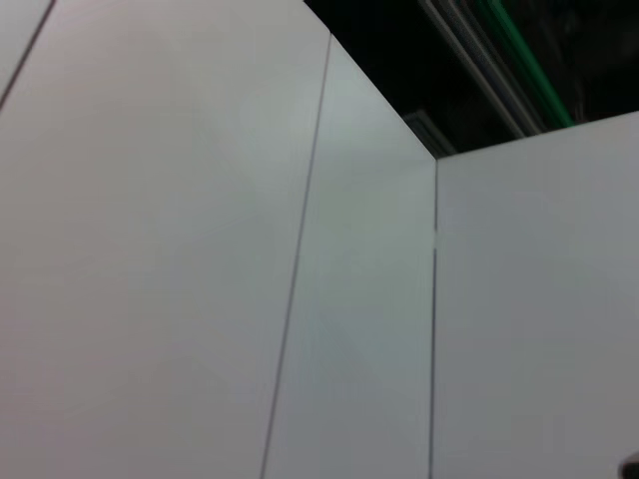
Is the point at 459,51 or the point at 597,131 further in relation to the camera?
the point at 459,51

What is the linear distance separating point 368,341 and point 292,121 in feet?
1.025

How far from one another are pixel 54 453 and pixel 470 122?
7.390ft

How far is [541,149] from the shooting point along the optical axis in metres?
1.072

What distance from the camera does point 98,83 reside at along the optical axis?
58.7cm

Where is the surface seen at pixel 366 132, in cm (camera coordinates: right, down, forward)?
(8.6, -17.6, 96.9)

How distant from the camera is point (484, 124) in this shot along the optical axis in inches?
96.75

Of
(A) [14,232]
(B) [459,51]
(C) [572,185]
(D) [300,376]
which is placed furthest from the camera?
(B) [459,51]

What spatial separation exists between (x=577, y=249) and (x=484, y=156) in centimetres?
27.8

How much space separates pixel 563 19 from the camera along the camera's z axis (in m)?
2.535

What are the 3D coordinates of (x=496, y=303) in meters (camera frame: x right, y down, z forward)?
(0.286, 0.096, 0.950)

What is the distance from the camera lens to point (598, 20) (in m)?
2.509

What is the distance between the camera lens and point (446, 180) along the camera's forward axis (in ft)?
3.746

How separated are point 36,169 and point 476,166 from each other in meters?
0.813

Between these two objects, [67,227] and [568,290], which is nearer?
[67,227]

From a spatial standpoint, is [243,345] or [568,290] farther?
[568,290]

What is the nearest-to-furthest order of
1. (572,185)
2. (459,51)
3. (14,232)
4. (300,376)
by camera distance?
(14,232), (300,376), (572,185), (459,51)

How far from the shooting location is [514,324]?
0.919m

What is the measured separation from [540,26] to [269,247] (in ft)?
6.461

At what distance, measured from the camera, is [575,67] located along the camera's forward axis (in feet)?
8.294

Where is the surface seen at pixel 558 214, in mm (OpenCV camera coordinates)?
(393, -45, 980)

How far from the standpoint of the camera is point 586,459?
31.10 inches

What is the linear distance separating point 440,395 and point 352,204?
1.041 feet
